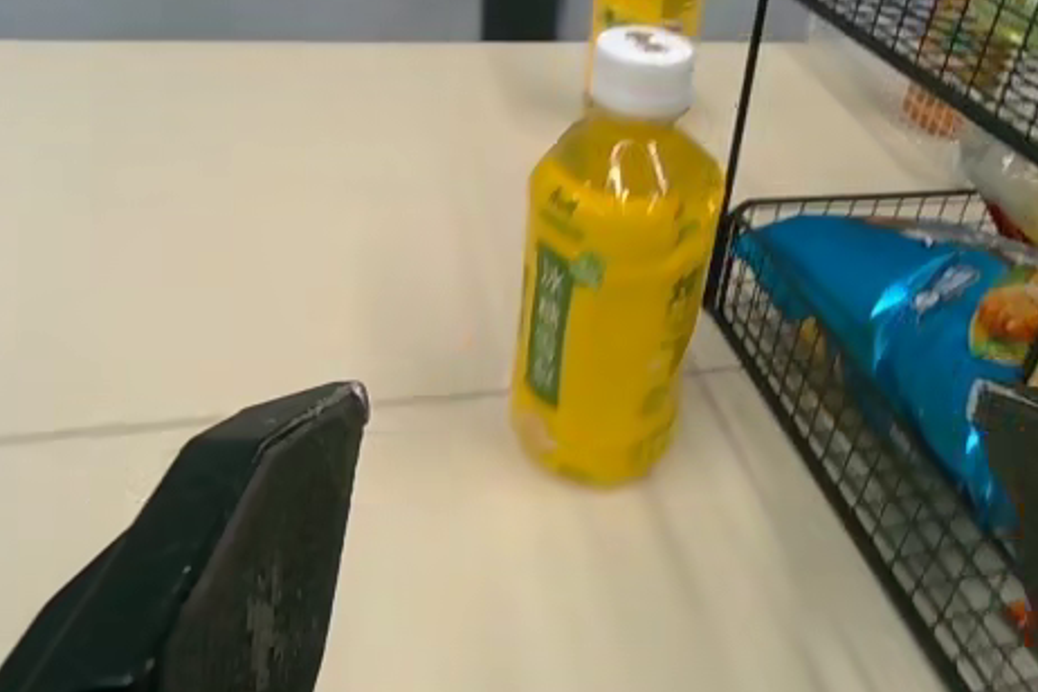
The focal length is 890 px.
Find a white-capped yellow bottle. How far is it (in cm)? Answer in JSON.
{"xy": [625, 194], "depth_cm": 25.5}
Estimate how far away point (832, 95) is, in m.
0.646
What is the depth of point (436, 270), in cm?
41.7
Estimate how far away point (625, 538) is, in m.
0.302
